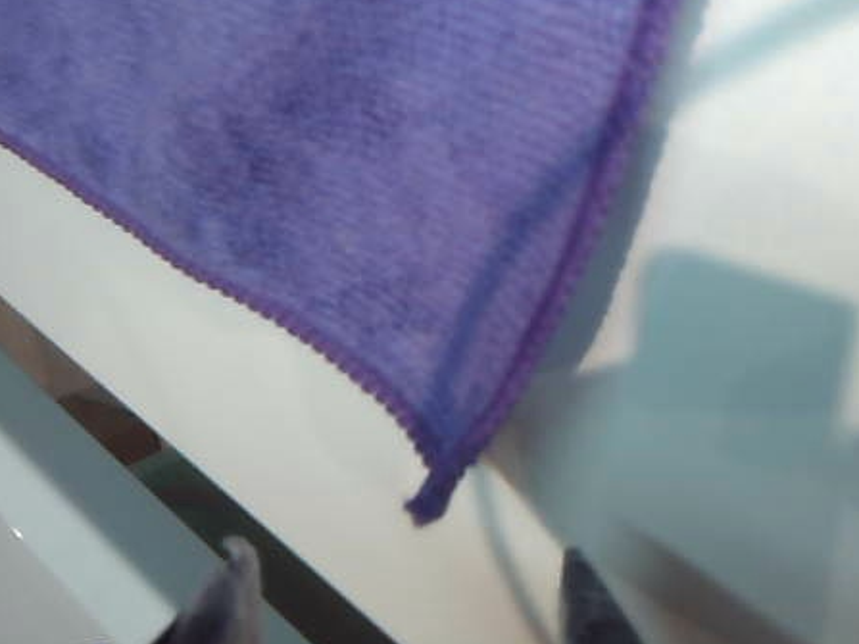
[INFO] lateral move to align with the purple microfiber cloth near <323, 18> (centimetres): left 1.5
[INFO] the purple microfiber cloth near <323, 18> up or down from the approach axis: up
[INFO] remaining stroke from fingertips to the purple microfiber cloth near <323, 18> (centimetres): 5.2
